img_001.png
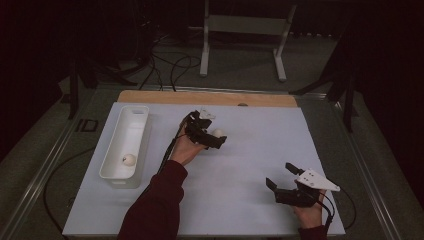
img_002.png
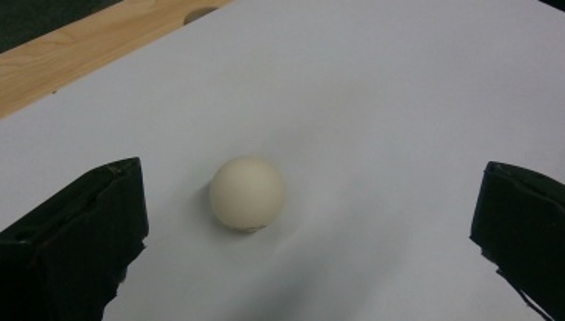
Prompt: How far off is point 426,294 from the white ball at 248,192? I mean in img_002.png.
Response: Around 109 millimetres.

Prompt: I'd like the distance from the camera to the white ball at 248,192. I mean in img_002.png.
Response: Around 164 millimetres.

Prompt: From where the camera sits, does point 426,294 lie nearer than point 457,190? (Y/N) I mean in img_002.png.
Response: Y.

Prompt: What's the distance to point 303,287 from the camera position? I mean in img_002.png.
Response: Around 174 millimetres.

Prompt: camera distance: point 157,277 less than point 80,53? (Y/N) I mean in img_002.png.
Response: Y.

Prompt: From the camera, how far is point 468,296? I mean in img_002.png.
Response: Around 178 millimetres.

